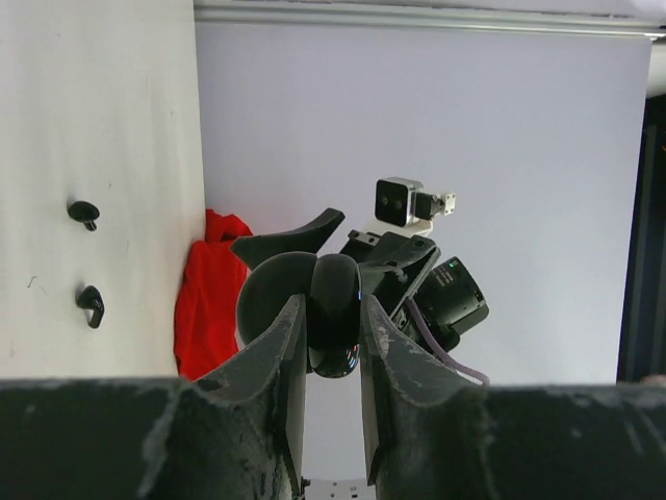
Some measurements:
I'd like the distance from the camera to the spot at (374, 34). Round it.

That's 76 cm.

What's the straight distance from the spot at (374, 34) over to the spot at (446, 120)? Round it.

~21 cm

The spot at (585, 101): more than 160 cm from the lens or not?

no

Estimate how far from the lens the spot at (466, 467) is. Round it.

Roughly 4 cm from the viewpoint.

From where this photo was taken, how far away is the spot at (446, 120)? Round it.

80 cm, roughly.

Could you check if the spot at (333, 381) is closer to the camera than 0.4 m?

no

